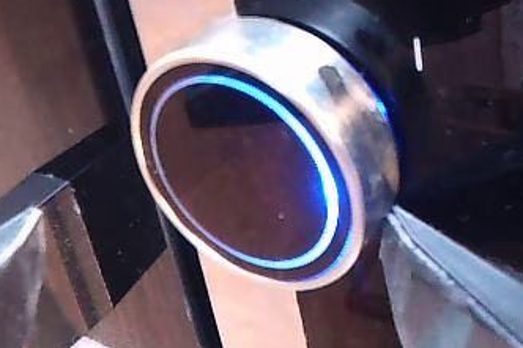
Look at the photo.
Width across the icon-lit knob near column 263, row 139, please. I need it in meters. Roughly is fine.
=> Roughly 0.05 m.
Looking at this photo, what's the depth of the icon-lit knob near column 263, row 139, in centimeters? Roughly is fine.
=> Maybe 12 cm.
